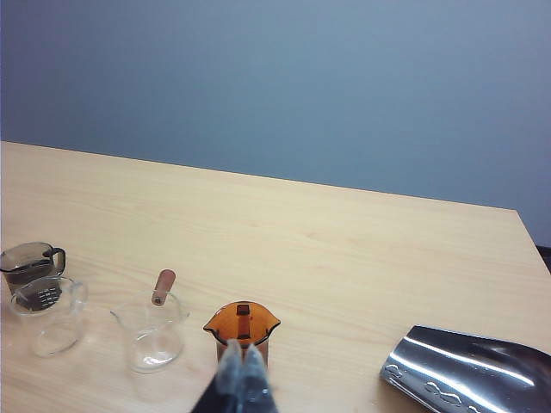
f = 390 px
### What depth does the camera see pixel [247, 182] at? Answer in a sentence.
From where the picture was taken, pixel [247, 182] is about 792 mm away.

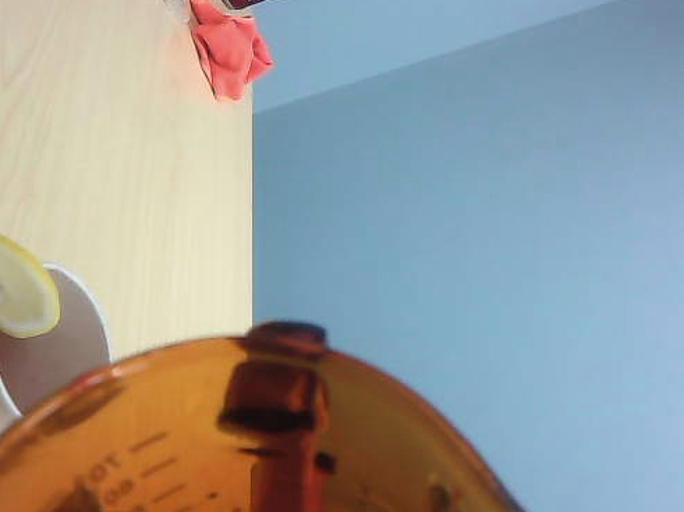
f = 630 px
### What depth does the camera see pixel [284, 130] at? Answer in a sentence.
From where the picture was taken, pixel [284, 130] is about 2529 mm away.

